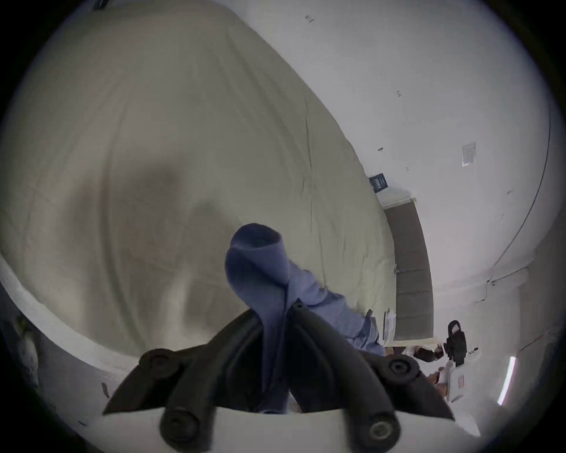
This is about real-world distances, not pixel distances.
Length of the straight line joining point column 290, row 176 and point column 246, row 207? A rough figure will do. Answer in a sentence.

The segment joining point column 290, row 176 and point column 246, row 207 has a length of 128 mm.

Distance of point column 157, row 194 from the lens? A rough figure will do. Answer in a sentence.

The camera is separated from point column 157, row 194 by 137 mm.

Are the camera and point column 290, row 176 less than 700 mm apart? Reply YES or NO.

YES

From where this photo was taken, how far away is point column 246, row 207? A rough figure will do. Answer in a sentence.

Point column 246, row 207 is at a depth of 221 mm.

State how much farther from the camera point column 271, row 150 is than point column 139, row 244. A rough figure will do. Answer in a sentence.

Relative to point column 139, row 244, point column 271, row 150 is further back by 166 mm.

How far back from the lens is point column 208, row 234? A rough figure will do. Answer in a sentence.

Relative to the camera, point column 208, row 234 sits at a depth of 174 mm.

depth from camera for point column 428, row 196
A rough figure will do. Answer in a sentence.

The depth of point column 428, row 196 is 1187 mm.

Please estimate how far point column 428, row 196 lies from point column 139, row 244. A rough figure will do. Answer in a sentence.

Taking depth into account, point column 428, row 196 and point column 139, row 244 are 1868 mm apart.

